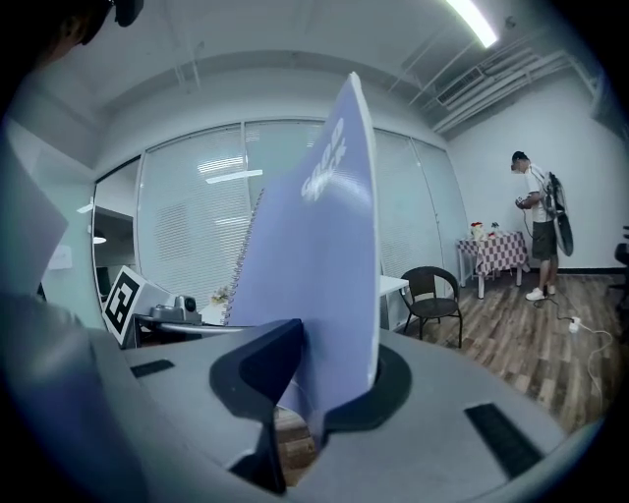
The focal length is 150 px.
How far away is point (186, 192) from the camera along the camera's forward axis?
38.64 inches

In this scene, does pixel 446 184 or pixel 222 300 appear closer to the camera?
pixel 222 300

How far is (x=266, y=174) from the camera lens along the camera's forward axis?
45.37 inches

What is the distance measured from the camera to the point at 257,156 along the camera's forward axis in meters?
1.139

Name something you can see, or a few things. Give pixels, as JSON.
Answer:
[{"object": "notebook", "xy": [319, 264]}, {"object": "person", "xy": [539, 231]}, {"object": "checked-cloth table", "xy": [497, 251]}]

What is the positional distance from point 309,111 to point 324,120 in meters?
0.205

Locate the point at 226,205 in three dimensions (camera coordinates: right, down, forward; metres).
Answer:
(-0.709, -0.344, 1.066)

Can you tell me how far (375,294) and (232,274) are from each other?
3.925ft

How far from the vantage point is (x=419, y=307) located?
1.068m

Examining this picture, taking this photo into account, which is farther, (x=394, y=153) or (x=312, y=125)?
(x=394, y=153)

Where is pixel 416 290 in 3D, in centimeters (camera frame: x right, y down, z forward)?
(95.7, 39.6, 121.7)

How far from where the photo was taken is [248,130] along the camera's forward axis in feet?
3.682

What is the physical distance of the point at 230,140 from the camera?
1.086m

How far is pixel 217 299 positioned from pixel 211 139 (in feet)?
4.646

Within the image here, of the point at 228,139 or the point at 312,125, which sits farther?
the point at 312,125

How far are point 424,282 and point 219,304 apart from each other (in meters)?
1.731

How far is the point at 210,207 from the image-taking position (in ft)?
3.394

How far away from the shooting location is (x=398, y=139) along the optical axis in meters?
1.595
